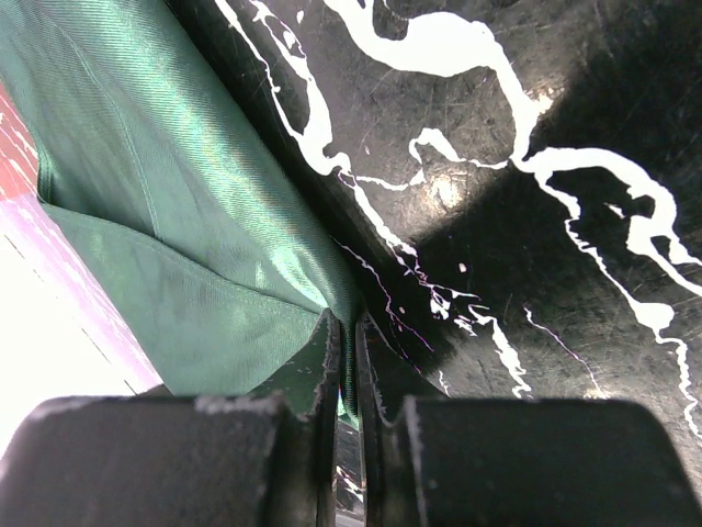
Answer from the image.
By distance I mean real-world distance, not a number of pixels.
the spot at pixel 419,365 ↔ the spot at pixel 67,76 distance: 0.209 meters.
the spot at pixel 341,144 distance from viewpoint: 0.117 meters.
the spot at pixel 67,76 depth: 0.202 meters.
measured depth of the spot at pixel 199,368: 0.274 meters.
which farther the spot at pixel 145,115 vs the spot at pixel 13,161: The spot at pixel 13,161.
